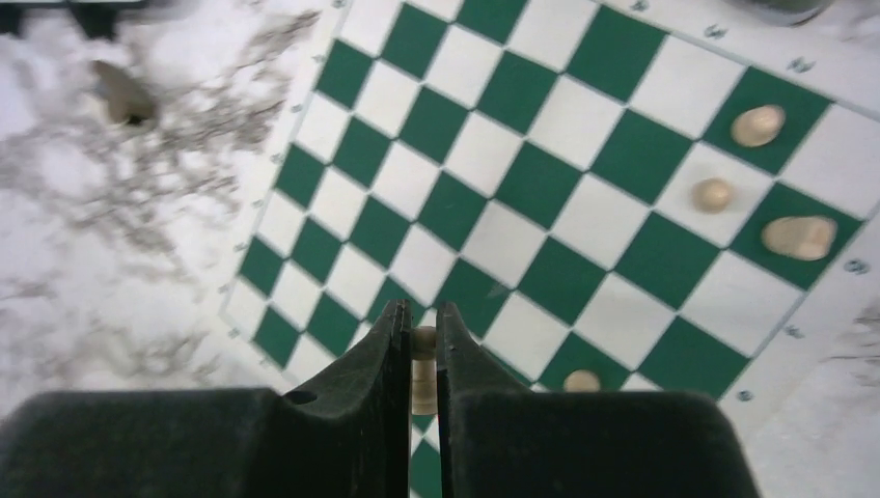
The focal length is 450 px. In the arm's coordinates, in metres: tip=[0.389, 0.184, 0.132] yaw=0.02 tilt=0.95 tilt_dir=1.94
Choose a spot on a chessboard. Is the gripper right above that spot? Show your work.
Chessboard: at (512, 137)
Where the gripper would land: (520, 284)
Gap right in the picture ≈ -0.002 m
Gap up in the picture ≈ 0.081 m
Picture right, in the arm's axes = (cos(yaw), sin(yaw)) = (cos(0.02), sin(0.02)) = (1.000, 0.020)
Picture up, in the arm's axes = (-sin(yaw), cos(yaw)) = (-0.020, 1.000)
Move = gap right · picture right + gap up · picture up = -0.002 · (1.000, 0.020) + 0.081 · (-0.020, 1.000) = (-0.004, 0.081) m
Goal = tip + move = (0.389, 0.184) + (-0.004, 0.081) = (0.385, 0.265) m
Distance to move = √((-0.004)² + 0.081²) = 0.081 m
Lined up (within 0.02 m)? 0.081 ≥ 0.02, so no
